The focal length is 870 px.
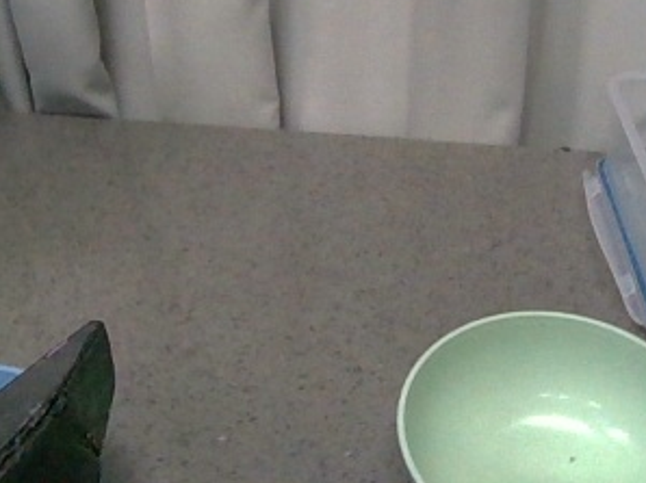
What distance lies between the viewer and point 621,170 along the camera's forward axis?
0.556 m

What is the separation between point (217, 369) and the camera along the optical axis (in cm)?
49.1

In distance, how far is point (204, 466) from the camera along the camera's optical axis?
43.8cm

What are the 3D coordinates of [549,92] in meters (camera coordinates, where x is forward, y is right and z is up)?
(0.654, 0.176, 0.116)

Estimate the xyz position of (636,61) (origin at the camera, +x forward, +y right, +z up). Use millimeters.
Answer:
(616, 232, 133)

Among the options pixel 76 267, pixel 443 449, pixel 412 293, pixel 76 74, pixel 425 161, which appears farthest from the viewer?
pixel 76 74

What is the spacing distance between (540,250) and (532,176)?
0.092m

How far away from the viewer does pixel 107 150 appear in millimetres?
702

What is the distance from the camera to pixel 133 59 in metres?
0.710

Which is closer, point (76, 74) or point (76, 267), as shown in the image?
point (76, 267)

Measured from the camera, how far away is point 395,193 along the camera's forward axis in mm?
626

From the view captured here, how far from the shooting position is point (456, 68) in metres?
0.638

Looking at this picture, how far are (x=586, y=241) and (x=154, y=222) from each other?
0.296 m

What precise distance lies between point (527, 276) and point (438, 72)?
0.185 meters

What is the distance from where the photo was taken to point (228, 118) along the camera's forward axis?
2.318 feet

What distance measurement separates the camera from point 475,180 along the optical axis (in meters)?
0.634

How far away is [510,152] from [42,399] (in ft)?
1.986

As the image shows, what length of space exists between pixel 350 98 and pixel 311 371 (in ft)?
0.872

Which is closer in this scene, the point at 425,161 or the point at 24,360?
the point at 24,360

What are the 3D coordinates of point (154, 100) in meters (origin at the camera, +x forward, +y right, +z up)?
(0.726, -0.140, 0.119)

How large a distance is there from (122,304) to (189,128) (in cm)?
22.6

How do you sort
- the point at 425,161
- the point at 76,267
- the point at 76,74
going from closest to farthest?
the point at 76,267
the point at 425,161
the point at 76,74
